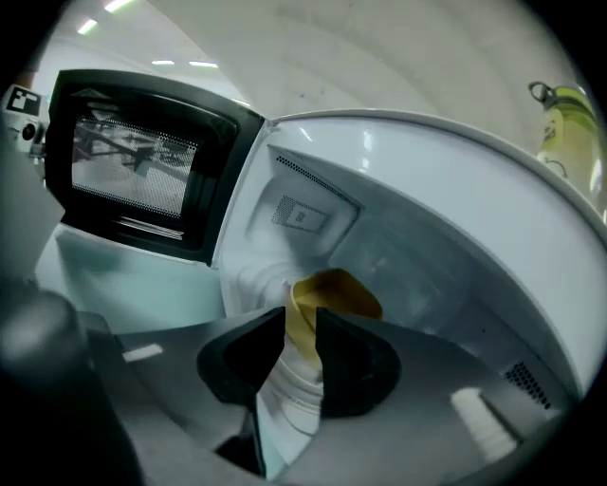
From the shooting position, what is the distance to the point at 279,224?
280 mm

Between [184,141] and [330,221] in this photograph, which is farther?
[330,221]

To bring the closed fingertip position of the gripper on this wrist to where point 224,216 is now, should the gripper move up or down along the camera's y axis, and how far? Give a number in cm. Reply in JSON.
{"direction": "up", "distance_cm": 8.4}

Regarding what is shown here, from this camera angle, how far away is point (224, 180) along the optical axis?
17.4cm

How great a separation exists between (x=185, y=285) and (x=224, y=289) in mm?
71

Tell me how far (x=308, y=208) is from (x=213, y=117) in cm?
22.0

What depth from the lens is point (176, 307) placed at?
0.155m

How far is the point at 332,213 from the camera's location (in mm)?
329

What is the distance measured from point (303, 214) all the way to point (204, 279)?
224mm

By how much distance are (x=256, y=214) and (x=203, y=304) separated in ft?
0.539

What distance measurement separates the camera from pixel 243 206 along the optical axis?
19.8 cm

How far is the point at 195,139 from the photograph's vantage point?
0.446 ft

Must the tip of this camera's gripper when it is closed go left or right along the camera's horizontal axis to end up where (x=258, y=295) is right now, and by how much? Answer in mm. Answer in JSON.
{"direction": "left", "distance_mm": 54}

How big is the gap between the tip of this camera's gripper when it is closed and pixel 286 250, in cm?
20.4

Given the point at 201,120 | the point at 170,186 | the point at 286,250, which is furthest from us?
the point at 286,250

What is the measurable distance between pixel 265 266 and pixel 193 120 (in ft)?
0.800

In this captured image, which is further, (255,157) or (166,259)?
(166,259)

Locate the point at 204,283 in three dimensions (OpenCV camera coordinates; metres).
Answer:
(-0.161, 0.078, 0.211)

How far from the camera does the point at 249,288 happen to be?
0.667 feet

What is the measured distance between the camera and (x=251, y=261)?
0.242 metres

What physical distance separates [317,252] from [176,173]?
336 mm

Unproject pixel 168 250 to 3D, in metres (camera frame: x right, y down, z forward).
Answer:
(-0.220, 0.021, 0.192)

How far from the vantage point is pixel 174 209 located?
0.578ft

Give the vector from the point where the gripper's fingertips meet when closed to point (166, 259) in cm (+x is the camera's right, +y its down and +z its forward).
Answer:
(-22.3, -1.5, 8.8)

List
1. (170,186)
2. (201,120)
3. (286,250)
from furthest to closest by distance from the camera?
(286,250) → (170,186) → (201,120)

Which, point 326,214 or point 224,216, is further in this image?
point 326,214

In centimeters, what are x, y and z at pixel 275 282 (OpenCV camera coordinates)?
(-4.0, 7.4, 23.1)
